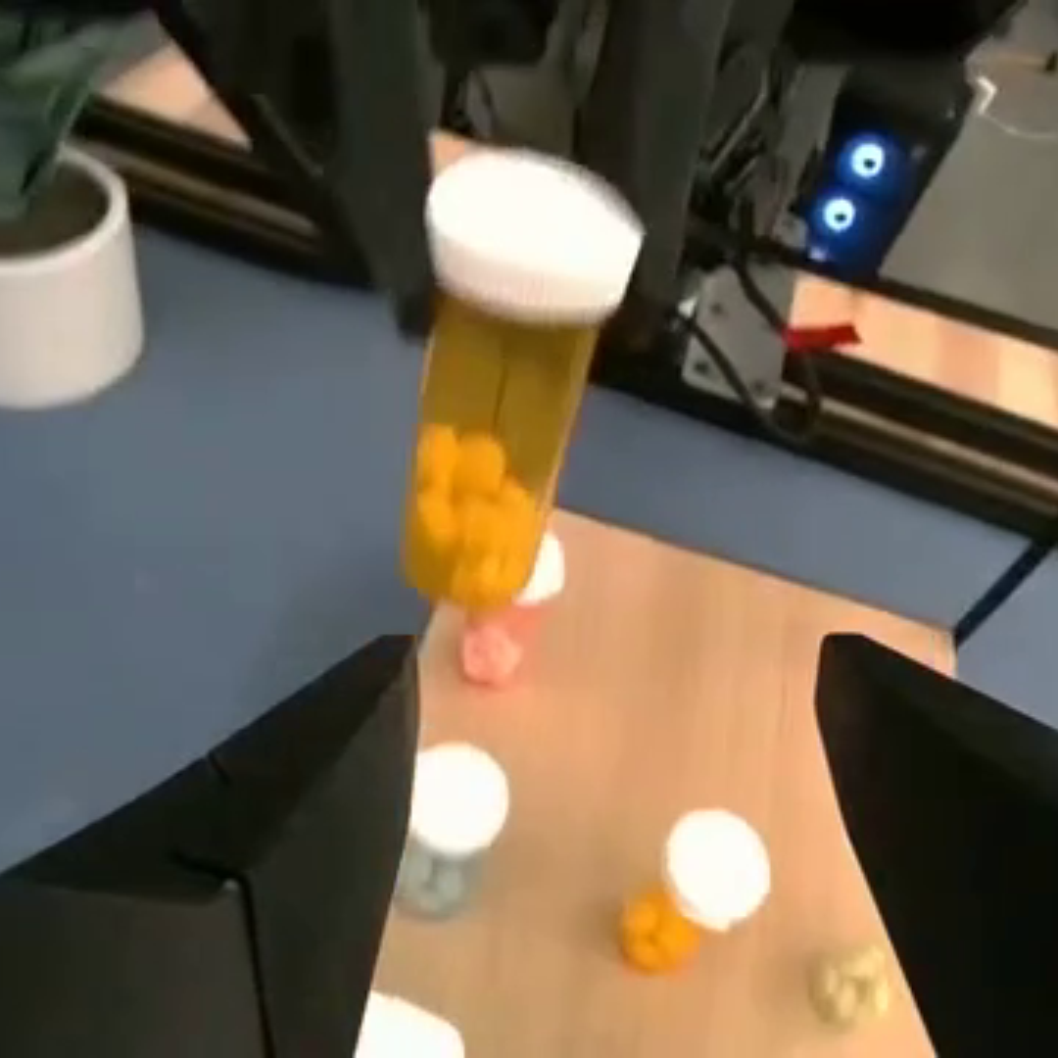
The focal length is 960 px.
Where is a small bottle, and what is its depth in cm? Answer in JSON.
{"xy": [712, 891], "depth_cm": 23.0}
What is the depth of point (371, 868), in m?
0.09
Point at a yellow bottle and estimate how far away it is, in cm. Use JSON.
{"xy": [536, 233], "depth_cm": 10.9}
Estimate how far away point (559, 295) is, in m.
0.11
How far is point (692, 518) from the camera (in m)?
0.45
